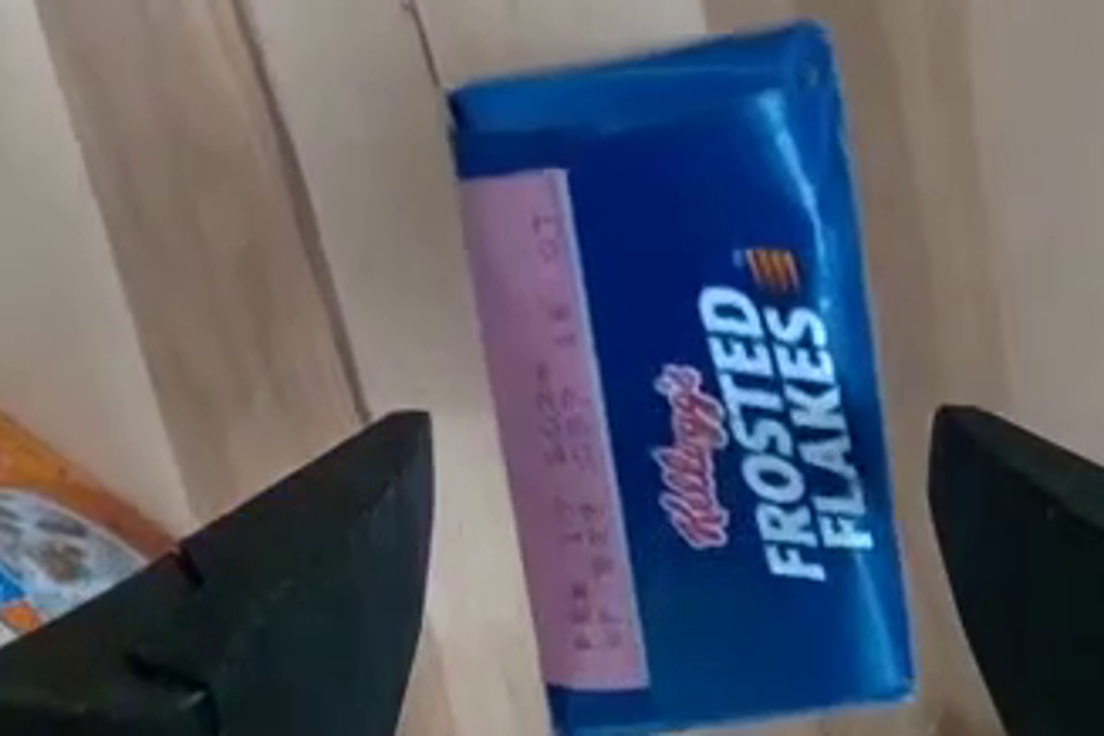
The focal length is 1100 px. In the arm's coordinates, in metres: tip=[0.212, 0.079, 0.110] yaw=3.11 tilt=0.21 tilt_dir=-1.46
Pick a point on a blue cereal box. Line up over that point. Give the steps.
Blue cereal box: at (663, 244)
Where the gripper would land: (697, 450)
Offset right in the picture ~ -0.004 m
Offset up in the picture ~ 0.021 m
Picture right, in the arm's axes = (cos(yaw), sin(yaw)) = (cos(3.11), sin(3.11)) = (-1.000, 0.032)
Picture up, in the arm's axes = (-sin(yaw), cos(yaw)) = (-0.032, -1.000)
Move = offset right * picture right + offset up * picture up = -0.004 * (-1.000, 0.032) + 0.021 * (-0.032, -1.000) = (0.003, -0.021) m
Goal = tip + move = (0.212, 0.079) + (0.003, -0.021) = (0.215, 0.058) m
Distance to move = sqrt(0.003**2 + (-0.021)**2) = 0.021 m
Lined up to begin with (within 0.02 m)? 0.021 >= 0.02, so no
